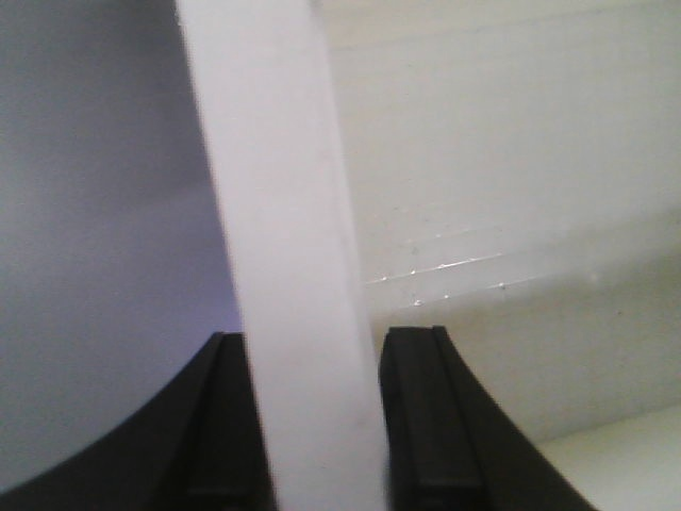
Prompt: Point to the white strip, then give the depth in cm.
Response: x=277, y=213, 8 centimetres

